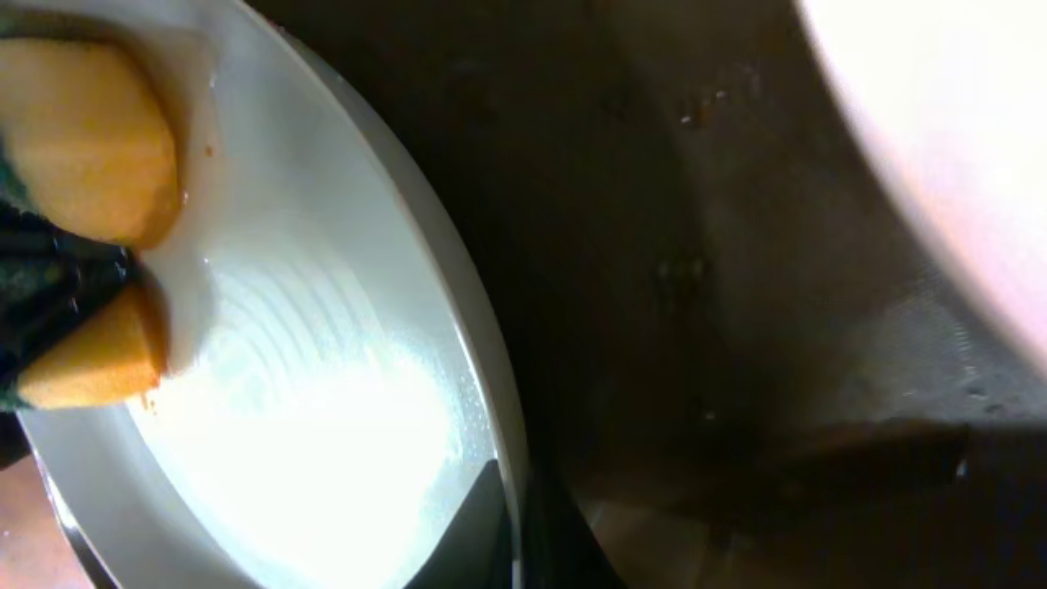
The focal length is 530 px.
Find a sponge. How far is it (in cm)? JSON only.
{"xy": [89, 166], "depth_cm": 11.7}
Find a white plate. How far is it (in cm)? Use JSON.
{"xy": [282, 475], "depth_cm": 14.4}
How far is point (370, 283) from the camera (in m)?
0.108
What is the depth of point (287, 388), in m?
0.133
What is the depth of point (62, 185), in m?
0.116
